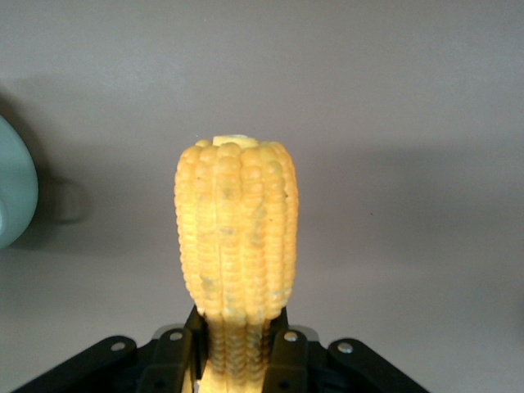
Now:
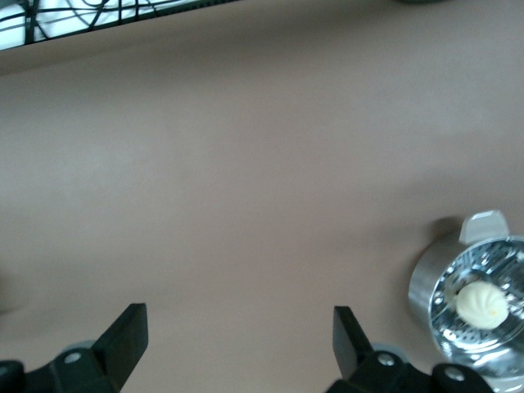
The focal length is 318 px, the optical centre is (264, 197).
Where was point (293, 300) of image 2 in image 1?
[428, 266]
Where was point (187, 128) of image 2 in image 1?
[359, 21]
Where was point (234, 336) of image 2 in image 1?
[347, 293]
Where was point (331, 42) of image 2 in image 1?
out of view
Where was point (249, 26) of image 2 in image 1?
out of view
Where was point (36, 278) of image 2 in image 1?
[125, 187]
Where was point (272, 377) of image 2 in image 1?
[376, 342]
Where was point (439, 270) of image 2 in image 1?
out of view
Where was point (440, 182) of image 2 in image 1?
out of view
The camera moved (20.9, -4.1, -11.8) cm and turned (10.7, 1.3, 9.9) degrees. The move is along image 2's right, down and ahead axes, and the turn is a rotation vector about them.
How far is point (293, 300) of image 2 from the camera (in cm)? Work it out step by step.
In image 1: (428, 266)
Lens distortion: small
With the camera's turn undone = (428, 266) rotated by (-10.7, -1.3, -9.9) degrees = (442, 299)
Disparity in x = 442 - 293 = 149 px
Pixels from centre = 442 - 264 = 178 px
Depth = (focal length · move right - pixels from centre · move ahead) / disparity = (318 · 20.9 - 178 · (-11.8)) / 149 = (6646.2 - (-2100.4)) / 149 = 8746.6 / 149 = 58.7 cm
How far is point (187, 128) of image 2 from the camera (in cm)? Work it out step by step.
In image 1: (359, 21)
Lens distortion: small
With the camera's turn undone = (359, 21) rotated by (-10.7, -1.3, -9.9) degrees = (320, 81)
Disparity in x = 320 - 187 = 133 px
Pixels from centre = 320 - 264 = 56 px
Depth = (focal length · move right - pixels from centre · move ahead) / disparity = (318 · 20.9 - 56 · (-11.8)) / 133 = (6646.2 - (-660.8)) / 133 = 7307 / 133 = 54.9 cm
